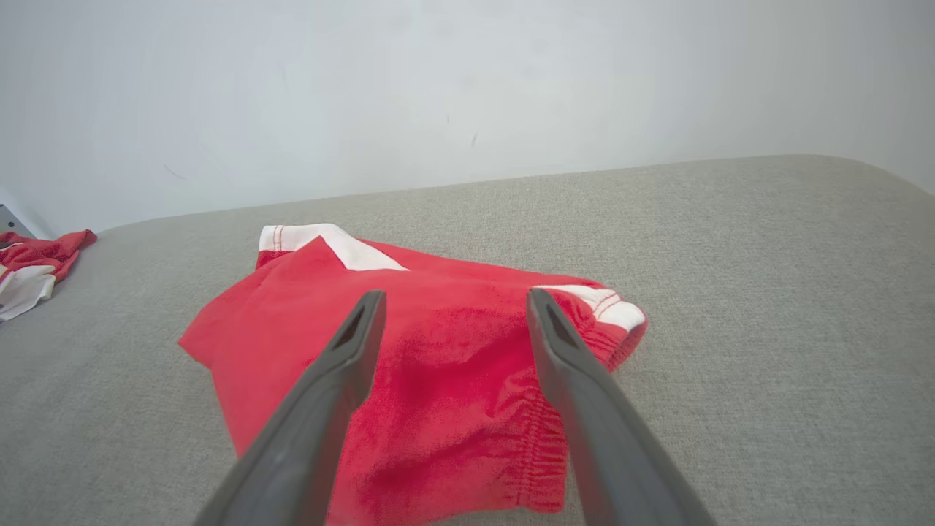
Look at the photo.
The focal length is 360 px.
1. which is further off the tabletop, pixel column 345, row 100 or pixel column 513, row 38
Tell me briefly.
Of pixel column 345, row 100 and pixel column 513, row 38, pixel column 513, row 38 is higher.
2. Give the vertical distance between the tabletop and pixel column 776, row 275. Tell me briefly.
Measured up from the tabletop, pixel column 776, row 275 is at 0.0 cm.
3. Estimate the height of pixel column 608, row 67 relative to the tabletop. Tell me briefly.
Pixel column 608, row 67 is 5.3 cm above the tabletop.
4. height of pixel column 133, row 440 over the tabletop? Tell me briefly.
Pixel column 133, row 440 is 0.0 cm above the tabletop.
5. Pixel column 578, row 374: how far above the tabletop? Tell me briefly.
Relative to the tabletop, the height of pixel column 578, row 374 is 9.2 cm.
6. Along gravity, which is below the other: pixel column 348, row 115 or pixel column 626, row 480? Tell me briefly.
The one that's lower is pixel column 348, row 115.
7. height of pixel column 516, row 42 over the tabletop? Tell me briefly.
Pixel column 516, row 42 is 9.5 cm above the tabletop.
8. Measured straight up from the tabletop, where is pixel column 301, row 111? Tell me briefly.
Measured up from the tabletop, pixel column 301, row 111 is at 5.1 cm.
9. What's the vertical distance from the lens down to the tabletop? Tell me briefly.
The camera is 16.2 cm above the tabletop.
